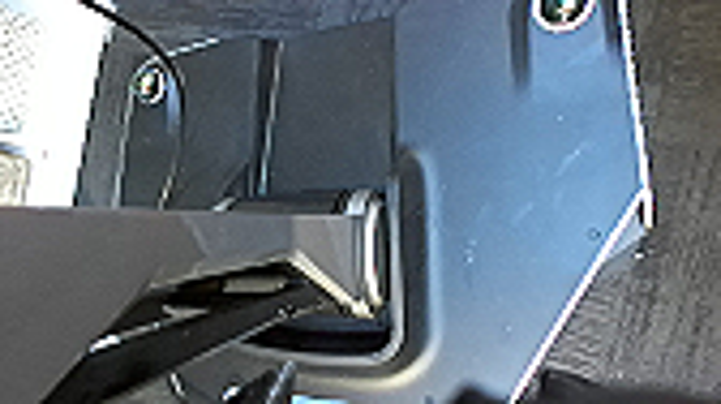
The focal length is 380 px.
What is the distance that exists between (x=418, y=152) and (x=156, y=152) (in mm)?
388

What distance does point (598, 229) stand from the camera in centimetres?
34.6

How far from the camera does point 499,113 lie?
38.9 cm

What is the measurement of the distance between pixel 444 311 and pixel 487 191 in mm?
129

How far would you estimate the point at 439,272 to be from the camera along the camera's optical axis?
380mm

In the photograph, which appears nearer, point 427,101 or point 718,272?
point 427,101

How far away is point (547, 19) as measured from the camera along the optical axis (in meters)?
0.388

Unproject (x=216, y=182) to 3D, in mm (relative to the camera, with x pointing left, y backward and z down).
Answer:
(180, -505, -31)

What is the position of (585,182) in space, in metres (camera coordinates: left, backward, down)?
(-0.224, -0.355, -0.022)

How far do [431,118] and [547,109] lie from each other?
115 millimetres

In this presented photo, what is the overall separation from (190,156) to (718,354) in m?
0.851

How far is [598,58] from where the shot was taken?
37.0 centimetres

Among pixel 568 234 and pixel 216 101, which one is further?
pixel 216 101

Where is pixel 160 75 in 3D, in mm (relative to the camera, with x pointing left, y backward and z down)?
(279, -550, -192)

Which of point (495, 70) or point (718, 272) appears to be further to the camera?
point (718, 272)

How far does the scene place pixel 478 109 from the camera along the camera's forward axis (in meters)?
0.397

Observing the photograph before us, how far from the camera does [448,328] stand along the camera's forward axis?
37.1 cm

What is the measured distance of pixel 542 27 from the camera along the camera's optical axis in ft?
1.277

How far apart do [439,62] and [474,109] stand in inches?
2.73

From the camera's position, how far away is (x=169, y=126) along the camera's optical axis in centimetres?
54.8

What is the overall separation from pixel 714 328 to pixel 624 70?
0.499 m
